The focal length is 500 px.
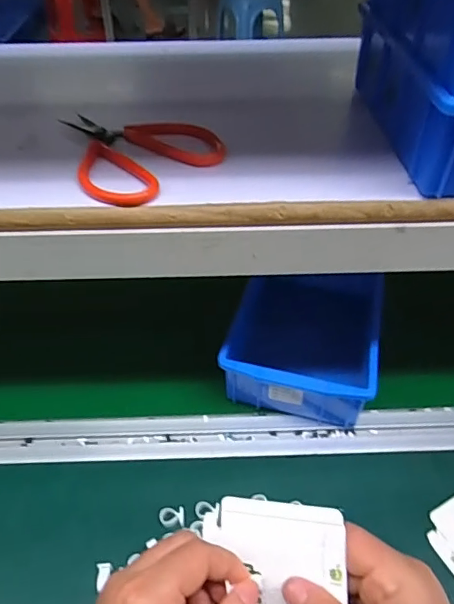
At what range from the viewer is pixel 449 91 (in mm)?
266

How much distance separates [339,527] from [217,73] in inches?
16.91

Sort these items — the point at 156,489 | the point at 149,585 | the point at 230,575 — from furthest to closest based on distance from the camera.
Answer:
the point at 156,489 → the point at 230,575 → the point at 149,585

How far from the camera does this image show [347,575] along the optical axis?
0.270 metres

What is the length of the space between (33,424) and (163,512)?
0.516ft

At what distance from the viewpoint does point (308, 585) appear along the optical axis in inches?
10.61

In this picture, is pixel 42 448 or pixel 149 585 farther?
pixel 42 448

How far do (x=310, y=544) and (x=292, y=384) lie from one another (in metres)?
0.153

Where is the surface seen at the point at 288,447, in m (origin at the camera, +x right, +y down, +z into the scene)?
(0.055, 0.130, 0.448)

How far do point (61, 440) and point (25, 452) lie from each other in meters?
0.031

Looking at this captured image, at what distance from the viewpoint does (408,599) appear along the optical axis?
242mm

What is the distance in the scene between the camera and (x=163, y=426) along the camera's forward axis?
45.8 centimetres

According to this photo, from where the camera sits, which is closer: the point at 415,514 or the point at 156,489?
the point at 415,514

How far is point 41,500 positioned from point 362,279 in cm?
39.1

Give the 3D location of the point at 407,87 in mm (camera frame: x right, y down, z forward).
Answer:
(114, -136, 317)

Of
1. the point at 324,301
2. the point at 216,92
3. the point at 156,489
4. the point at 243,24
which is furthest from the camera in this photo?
the point at 243,24

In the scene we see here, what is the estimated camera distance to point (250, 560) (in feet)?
0.963

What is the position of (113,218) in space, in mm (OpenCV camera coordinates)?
(-68, -50, 301)

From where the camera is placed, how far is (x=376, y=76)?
371mm

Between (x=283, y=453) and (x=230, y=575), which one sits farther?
(x=283, y=453)

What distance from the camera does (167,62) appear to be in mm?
518

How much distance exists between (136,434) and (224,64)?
1.211 feet

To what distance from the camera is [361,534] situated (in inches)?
10.70
